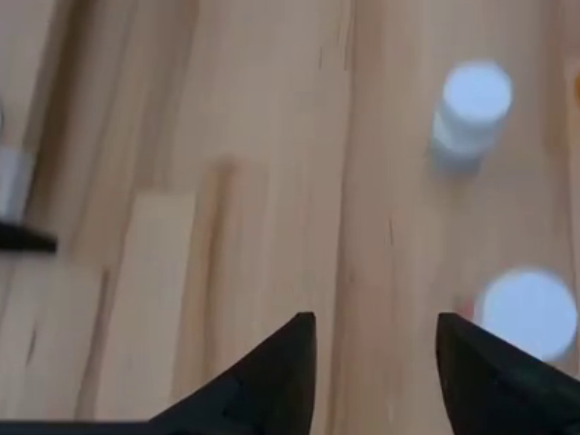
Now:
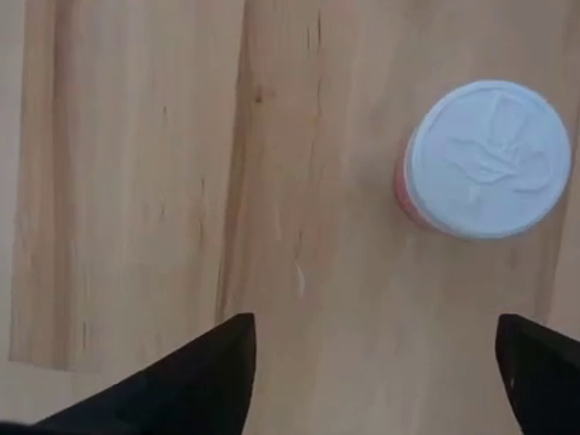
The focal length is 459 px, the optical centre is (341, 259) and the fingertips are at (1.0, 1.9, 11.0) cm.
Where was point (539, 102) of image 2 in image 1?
[553, 278]
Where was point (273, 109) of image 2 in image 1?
[361, 287]
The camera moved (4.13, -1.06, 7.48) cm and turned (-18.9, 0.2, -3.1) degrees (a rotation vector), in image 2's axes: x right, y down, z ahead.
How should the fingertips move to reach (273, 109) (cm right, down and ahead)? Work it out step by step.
Same point in image 1: (361, 287)
Lens distortion: small
Corrected for the turn = (361, 287) rotated by (18.9, -0.2, 3.1) degrees = (363, 134)
Disparity in x = 363 - 273 = 90 px
Pixels from centre = 363 - 341 = 22 px
Depth = (focal length * move right - pixels from centre * move ahead) / disparity = (459 * 4.13 - 22 * 7.48) / 90 = (1895.67 - 164.56) / 90 = 1731.11 / 90 = 19.2 cm
Right of the camera = (x - centre x) * depth / focal length = (273 - 341) * 19.2 / 459 = -2.8 cm
Down from the camera = (y - centre y) * depth / focal length = (109 - 259) * 19.2 / 459 = -6.3 cm
Offset = (right, down, depth) - fingertips = (-2.8, -6.3, 19.2) - (1.0, 1.9, 11.0) = (-3.8, -8.2, 8.2) cm
Between the fingers? no
